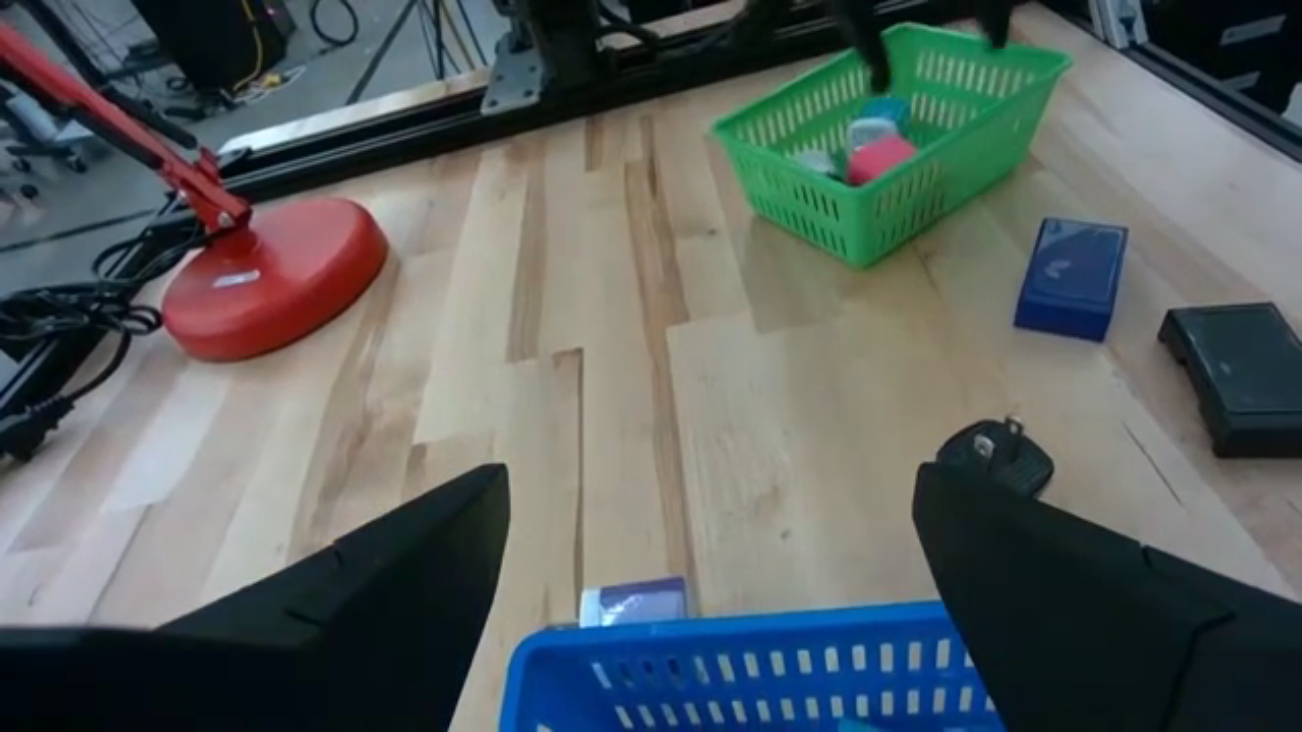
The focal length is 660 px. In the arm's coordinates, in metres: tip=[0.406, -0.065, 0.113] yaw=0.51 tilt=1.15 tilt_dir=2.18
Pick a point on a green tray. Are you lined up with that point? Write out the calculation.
Green tray: at (979, 90)
Spot straight below the gripper: (771, 684)
Error right in the image ≈ 0.157 m
Error up in the image ≈ 0.311 m
Image right, in the arm's axes = (cos(yaw), sin(yaw)) = (cos(0.51), sin(0.51)) = (0.873, 0.488)
Image up, in the arm's axes = (-sin(yaw), cos(yaw)) = (-0.488, 0.873)
Move = error right × image right + error up × image up = 0.157 × (0.873, 0.488) + 0.311 × (-0.488, 0.873) = (-0.015, 0.348) m
Target = tip + move = (0.406, -0.065) + (-0.015, 0.348) = (0.391, 0.283) m
Length of the move = √((-0.015)² + 0.348²) = 0.348 m
Lined up (within 0.02 m)? 0.348 ≥ 0.02, so no
